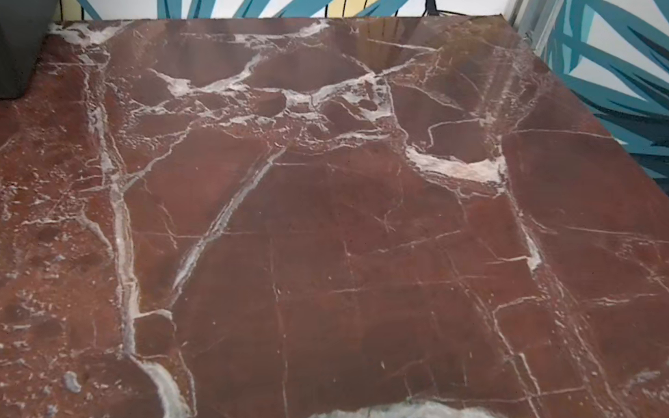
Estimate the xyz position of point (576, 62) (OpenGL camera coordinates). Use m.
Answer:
(0.230, 0.132, -0.452)

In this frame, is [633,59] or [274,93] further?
[633,59]

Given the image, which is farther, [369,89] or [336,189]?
[369,89]

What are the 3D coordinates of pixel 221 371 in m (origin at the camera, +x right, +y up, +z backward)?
(-0.050, -0.065, -0.199)

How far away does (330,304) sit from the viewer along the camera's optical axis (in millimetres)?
228

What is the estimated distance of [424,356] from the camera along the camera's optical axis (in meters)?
0.22

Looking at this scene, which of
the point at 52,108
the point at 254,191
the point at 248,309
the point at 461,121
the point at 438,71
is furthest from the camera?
the point at 438,71

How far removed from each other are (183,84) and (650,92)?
0.36 metres

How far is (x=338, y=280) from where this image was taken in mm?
237

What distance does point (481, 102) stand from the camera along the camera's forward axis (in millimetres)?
356

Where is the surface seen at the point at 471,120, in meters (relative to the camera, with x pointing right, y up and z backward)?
(0.098, 0.061, -0.340)

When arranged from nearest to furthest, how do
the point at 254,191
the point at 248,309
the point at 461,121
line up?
the point at 248,309
the point at 254,191
the point at 461,121

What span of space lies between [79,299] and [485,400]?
0.19 metres

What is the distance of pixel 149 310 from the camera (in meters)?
0.21

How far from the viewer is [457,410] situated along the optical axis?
0.20 metres

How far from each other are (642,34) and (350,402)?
14.30 inches

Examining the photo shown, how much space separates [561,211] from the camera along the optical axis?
11.42 inches

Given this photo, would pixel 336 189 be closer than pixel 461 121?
Yes

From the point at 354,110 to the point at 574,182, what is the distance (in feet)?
0.50

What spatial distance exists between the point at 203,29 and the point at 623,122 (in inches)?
14.36

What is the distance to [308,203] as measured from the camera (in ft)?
0.88

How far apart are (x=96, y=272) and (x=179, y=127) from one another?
0.363ft

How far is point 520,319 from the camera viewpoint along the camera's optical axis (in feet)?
0.78
